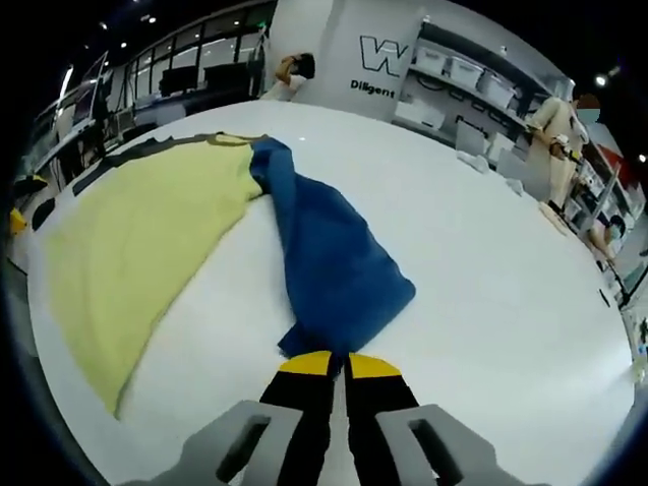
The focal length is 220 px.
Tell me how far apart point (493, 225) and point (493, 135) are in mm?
2129

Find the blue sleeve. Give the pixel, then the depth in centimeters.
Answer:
(336,268), 16.1 centimeters

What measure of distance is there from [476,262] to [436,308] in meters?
0.109

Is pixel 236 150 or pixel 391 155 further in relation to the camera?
pixel 391 155

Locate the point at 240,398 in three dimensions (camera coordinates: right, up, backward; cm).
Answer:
(-4.9, -8.6, -9.1)

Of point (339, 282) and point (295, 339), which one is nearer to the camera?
point (295, 339)

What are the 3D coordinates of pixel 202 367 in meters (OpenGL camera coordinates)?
(-0.075, -0.074, -0.099)

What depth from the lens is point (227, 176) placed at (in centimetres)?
24.0

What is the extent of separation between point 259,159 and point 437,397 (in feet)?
1.074

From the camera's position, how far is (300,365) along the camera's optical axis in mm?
85

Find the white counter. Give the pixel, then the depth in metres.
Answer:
(487, 263), 0.214 metres

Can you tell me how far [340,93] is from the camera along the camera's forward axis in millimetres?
2120

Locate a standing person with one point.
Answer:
[562, 127]

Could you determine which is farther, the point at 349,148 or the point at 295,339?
the point at 349,148

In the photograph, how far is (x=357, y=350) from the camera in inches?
4.74

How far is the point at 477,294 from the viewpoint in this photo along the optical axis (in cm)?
17.4

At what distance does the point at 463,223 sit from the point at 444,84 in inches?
98.69

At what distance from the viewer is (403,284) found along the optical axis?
159mm

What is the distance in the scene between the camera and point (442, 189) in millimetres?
354

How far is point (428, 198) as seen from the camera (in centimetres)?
30.7
